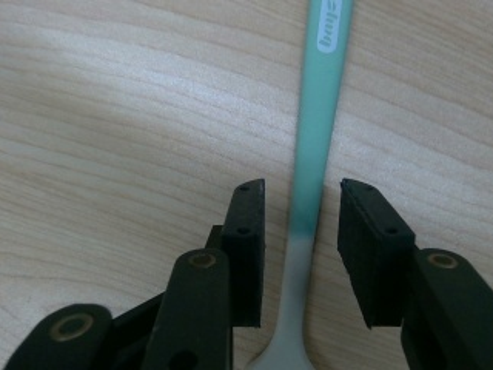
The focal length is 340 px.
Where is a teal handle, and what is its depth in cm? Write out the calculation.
Location: (319, 114)
Endpoints: (299, 115), (333, 119)
Size in the image = √((333 − 299)² + (119 − 115)²) = 34 px
Real size ≈ 1.2 cm
Depth = focal length × real size / size in the image = 340 × 1.2 / 34 = 12.0 cm
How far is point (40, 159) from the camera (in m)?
0.125
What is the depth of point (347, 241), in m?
0.092
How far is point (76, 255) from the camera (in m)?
0.127
